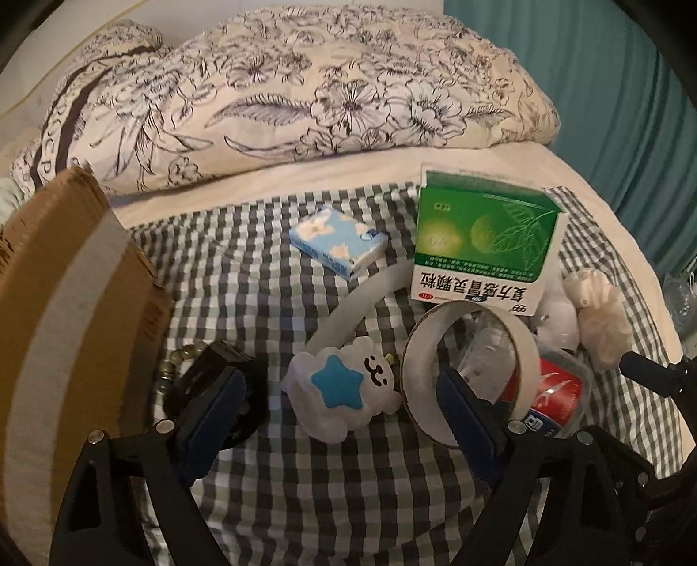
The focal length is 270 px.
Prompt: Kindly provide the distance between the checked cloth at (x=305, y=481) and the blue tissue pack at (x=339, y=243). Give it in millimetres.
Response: I'd say 180 millimeters.

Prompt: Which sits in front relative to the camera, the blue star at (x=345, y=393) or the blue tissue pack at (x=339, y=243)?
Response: The blue star sits closer.

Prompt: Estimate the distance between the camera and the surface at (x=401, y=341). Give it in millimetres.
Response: I'd say 192 millimeters.

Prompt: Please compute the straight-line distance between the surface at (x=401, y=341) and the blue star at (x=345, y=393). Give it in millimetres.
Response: Somewhere around 78 millimeters.

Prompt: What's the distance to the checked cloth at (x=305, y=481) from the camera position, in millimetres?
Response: The depth is 129 millimeters.

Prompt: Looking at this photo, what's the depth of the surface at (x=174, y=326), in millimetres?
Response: I'd say 198 millimeters.

